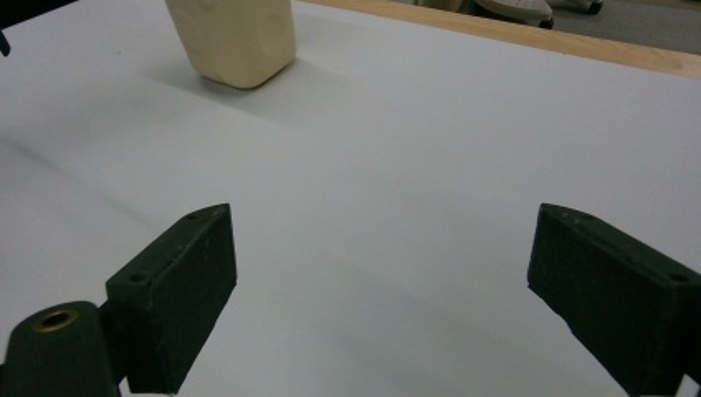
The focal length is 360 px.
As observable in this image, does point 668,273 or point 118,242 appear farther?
point 118,242

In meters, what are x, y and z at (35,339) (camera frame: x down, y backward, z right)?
(0.022, -0.055, -0.048)

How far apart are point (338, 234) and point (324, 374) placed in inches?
3.08

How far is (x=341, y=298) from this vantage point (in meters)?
0.187

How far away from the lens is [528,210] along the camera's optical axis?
21.7 centimetres

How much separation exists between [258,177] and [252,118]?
0.071 metres

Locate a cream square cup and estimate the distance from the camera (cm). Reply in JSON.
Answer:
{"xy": [233, 38], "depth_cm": 28.0}

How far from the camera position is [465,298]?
0.600 ft

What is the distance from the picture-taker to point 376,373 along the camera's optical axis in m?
0.162

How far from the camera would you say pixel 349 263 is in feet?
0.655

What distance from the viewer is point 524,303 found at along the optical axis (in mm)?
179

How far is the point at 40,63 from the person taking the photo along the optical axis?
379mm

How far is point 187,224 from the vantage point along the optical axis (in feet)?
0.272

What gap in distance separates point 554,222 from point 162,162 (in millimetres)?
260

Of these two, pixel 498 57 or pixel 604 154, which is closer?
pixel 604 154

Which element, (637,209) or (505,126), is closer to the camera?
(637,209)

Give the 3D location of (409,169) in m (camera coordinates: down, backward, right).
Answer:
(-0.020, -0.246, 0.041)

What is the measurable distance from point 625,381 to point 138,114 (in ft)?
1.153
